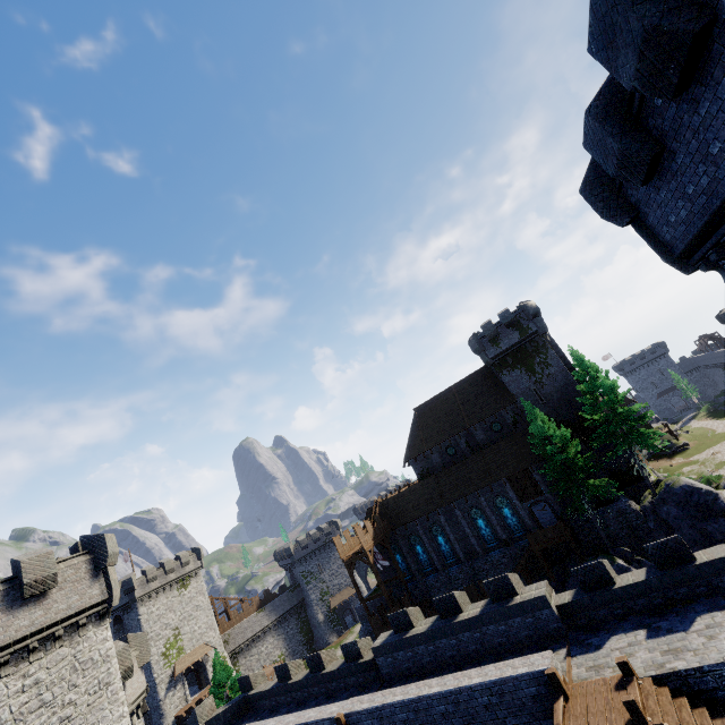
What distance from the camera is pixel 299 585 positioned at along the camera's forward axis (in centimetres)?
6606

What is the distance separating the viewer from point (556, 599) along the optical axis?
16.1 meters

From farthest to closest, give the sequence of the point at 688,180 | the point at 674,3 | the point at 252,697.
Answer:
the point at 252,697, the point at 688,180, the point at 674,3

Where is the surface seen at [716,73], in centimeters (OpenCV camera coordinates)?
(510, -417, 523)

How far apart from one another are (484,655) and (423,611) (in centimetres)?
2391

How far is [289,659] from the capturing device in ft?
194

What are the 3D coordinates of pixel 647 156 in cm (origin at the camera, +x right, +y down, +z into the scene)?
(584, -421, 743)

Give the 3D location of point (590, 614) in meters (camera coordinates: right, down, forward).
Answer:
(9.49, 10.48, 15.08)

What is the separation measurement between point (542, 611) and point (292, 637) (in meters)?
61.2

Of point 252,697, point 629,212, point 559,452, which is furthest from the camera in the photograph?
point 559,452

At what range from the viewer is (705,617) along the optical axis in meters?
12.4

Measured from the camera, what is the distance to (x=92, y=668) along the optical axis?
18.5 meters

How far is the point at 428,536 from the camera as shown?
40.3 meters

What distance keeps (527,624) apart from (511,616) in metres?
0.66

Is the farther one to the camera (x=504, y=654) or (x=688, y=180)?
(x=504, y=654)

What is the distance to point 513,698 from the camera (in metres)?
12.8

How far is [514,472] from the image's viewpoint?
35844 mm

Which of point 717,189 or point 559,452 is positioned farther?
point 559,452

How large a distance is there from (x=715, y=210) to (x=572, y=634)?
1653 cm

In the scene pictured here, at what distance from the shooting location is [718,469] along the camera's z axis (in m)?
46.9

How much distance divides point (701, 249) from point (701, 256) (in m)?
0.27

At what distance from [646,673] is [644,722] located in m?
2.01

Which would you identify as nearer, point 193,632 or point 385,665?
point 385,665
